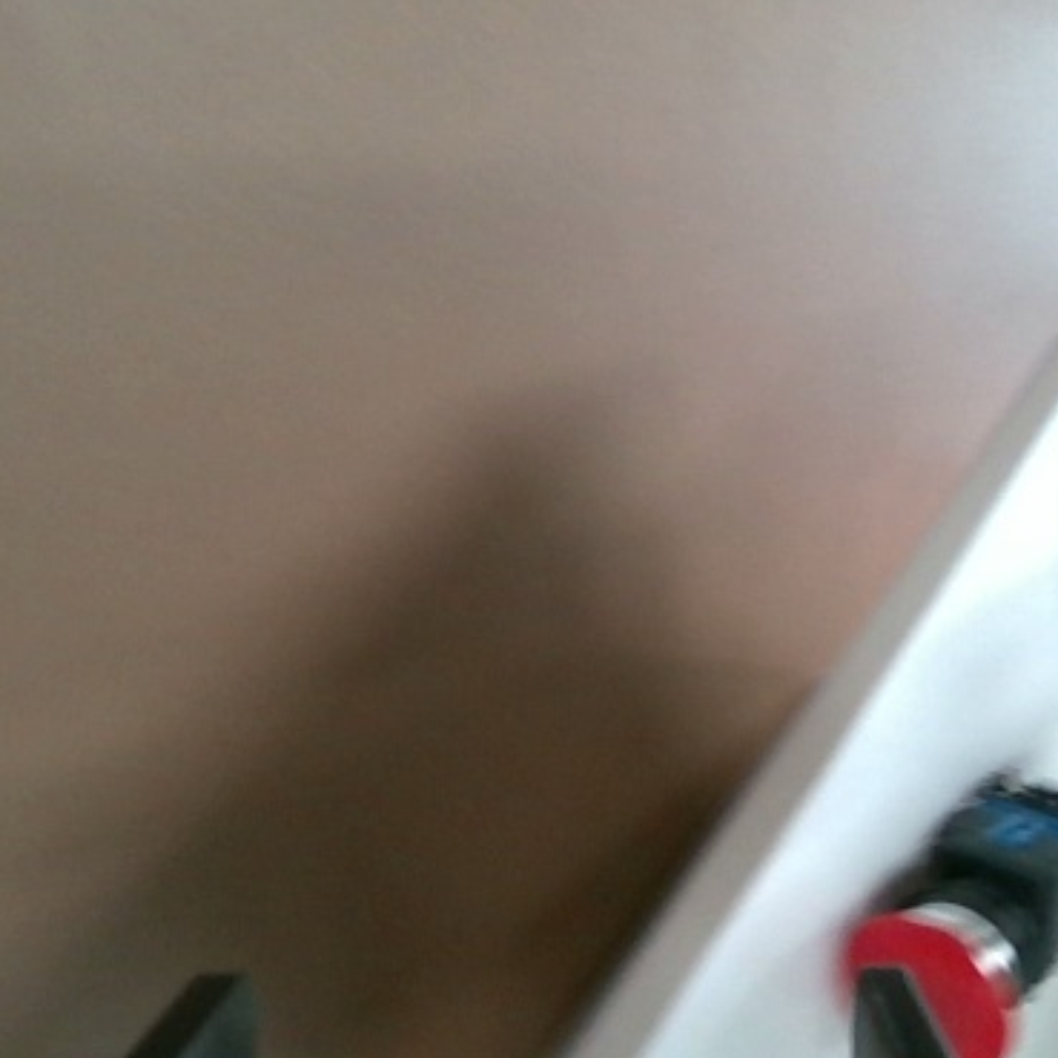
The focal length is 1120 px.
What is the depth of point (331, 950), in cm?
33.0
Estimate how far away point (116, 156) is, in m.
0.229
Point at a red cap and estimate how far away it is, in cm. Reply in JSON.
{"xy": [959, 964], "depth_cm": 22.8}
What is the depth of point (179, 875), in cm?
28.4
